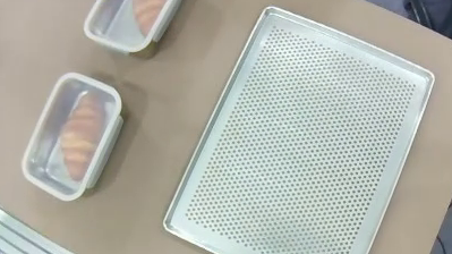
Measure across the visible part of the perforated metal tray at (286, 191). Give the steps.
Actual span ≈ 30.9 cm
Edge pixels: (213, 113), (391, 193)
Span in the image = √((391 − 213)² + (193 − 113)²) = 195 px
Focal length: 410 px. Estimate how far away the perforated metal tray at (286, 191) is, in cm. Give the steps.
Depth = focal length × actual span ÷ span in the image = 410 × 30.9 ÷ 195 = 65.0 cm
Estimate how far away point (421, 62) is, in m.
0.642
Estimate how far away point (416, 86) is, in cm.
63.7
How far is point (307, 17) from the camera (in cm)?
66.2
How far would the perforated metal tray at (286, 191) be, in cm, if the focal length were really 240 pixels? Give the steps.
Depth = focal length × actual span ÷ span in the image = 240 × 30.9 ÷ 195 = 38.0 cm
